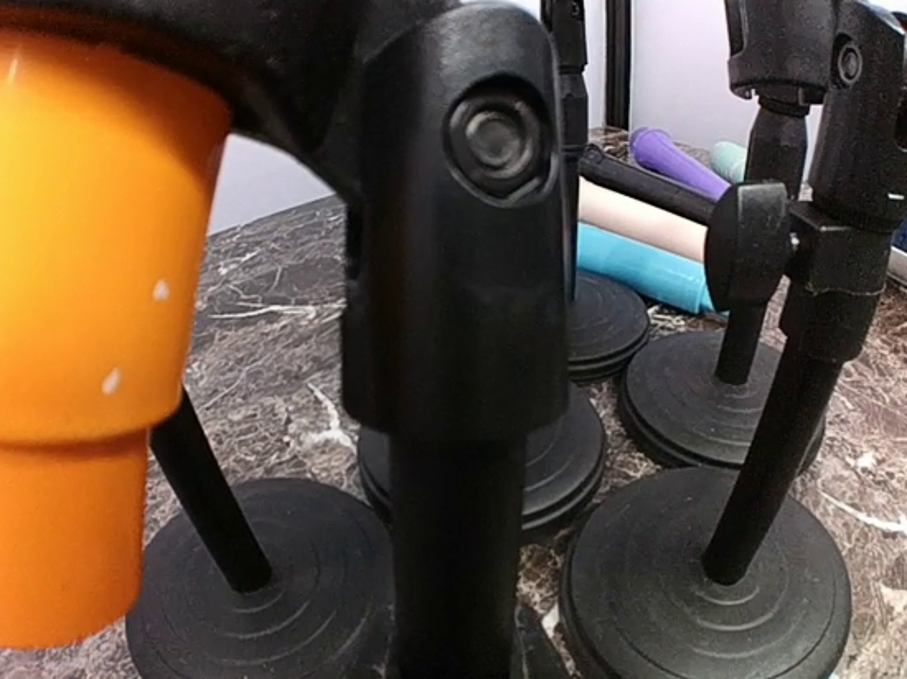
The stand near x=266, y=579: how far in front of the fingers, along the direction the hand points?
A) 6.5 cm
B) 10.4 cm
C) 16.7 cm
D) 26.7 cm
A)
I need to line up with the stand near x=266, y=579. How far sideways?
A) 6.4 cm right
B) 6.4 cm left
B)
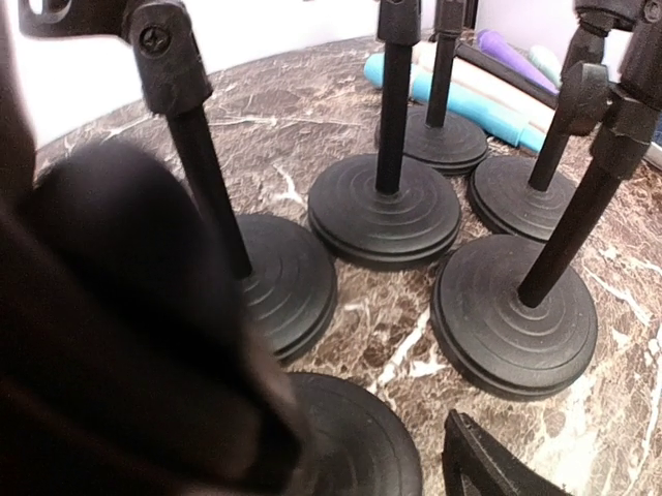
The stand near x=383, y=211: how far in front of the fingers, along the direction the hand points?
A) 4.3 cm
B) 2.2 cm
C) 15.9 cm
D) 8.3 cm
C)
I need to line up with the stand near x=383, y=211. How far sideways?
A) 3.7 cm left
B) 3.7 cm right
B)
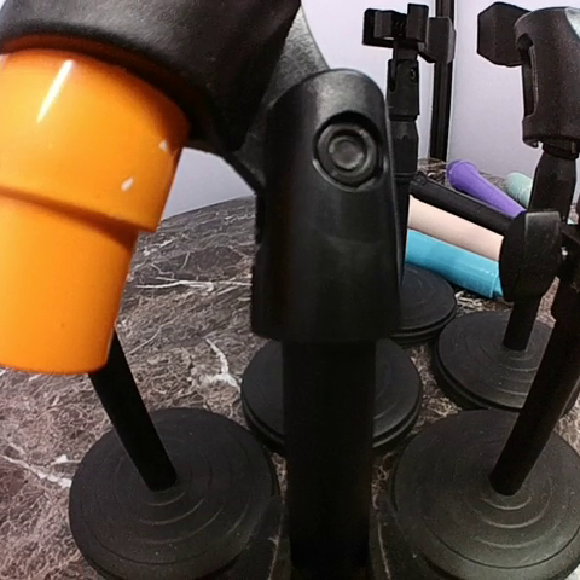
The stand near x=173, y=492: how far in front of the fingers, along the direction the hand points?
A) 10.7 cm
B) 5.7 cm
B)
I need to line up with the stand near x=173, y=492. How far sideways?
A) 7.2 cm left
B) 7.2 cm right
A)
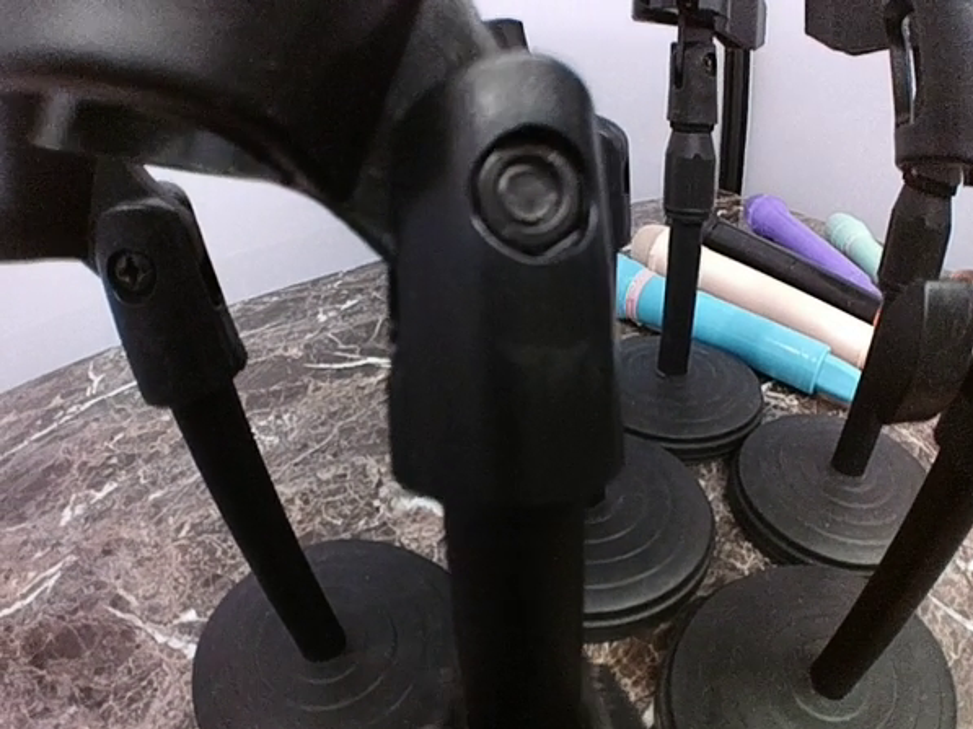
The stand near x=323, y=677: how far in front of the fingers, along the direction the hand points?
A) 4.6 cm
B) 2.6 cm
A)
I need to line up with the stand near x=323, y=677. How far sideways?
A) 6.3 cm left
B) 6.3 cm right
A)
